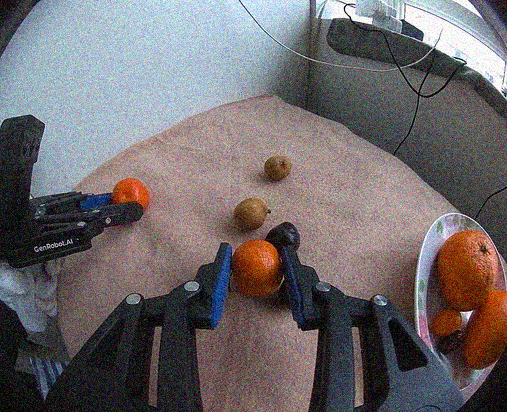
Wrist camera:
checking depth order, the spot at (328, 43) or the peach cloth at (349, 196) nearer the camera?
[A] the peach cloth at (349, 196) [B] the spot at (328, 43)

A

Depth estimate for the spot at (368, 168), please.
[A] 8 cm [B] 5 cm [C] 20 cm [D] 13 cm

C

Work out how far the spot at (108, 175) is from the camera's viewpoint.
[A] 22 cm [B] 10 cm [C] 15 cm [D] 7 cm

A

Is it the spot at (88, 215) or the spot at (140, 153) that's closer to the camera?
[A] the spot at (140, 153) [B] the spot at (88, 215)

B

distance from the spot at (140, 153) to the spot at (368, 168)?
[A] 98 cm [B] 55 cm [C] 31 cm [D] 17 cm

C

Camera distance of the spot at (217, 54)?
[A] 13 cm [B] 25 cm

B

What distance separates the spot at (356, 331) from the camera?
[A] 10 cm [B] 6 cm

A

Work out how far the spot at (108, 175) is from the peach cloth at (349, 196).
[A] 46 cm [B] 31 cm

B

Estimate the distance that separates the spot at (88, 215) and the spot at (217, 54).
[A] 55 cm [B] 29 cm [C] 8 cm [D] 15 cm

B

